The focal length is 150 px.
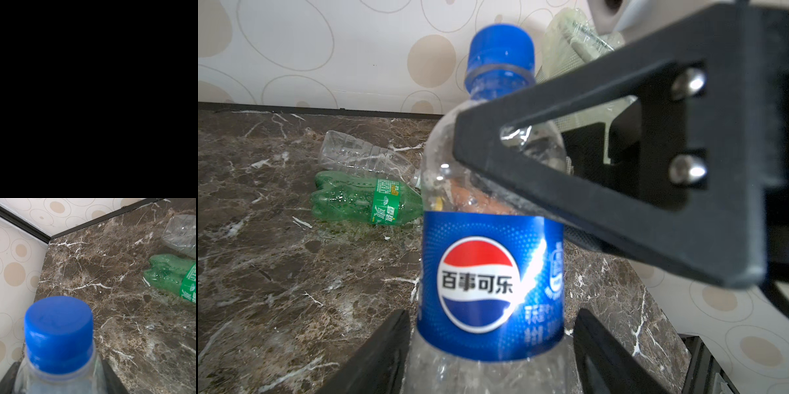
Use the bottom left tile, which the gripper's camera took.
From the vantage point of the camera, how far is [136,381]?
334mm

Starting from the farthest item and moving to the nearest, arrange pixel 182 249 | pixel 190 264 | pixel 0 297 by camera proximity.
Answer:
pixel 0 297 → pixel 182 249 → pixel 190 264

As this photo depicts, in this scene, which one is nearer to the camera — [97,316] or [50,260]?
[97,316]

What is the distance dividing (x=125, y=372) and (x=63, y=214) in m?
0.517

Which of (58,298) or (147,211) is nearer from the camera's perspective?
(58,298)

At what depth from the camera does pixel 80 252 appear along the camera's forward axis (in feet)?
1.704

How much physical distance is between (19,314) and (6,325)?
0.258 ft

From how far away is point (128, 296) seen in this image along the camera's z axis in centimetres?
38.1

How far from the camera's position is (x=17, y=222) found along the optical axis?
57.7 centimetres

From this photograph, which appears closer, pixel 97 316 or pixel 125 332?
pixel 125 332

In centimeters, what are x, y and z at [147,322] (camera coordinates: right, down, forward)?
(9.4, 5.0, 34.6)

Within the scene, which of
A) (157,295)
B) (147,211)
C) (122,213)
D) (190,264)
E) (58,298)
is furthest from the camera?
(122,213)

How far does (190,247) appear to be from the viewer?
0.975 ft

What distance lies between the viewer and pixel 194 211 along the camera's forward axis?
0.342m

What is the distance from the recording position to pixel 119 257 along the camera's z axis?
41.9 cm

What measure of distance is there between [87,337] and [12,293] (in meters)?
0.663

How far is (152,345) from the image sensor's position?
33.2 centimetres

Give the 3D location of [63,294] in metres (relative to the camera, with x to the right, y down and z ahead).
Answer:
(-0.126, -0.006, 0.526)

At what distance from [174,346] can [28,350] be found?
0.296 meters

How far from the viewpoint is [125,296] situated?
38.7 cm

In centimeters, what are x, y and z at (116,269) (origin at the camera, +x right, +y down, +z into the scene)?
(4.3, -6.8, 41.9)

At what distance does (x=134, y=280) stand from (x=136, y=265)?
3.5 centimetres

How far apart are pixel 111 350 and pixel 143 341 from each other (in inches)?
3.00
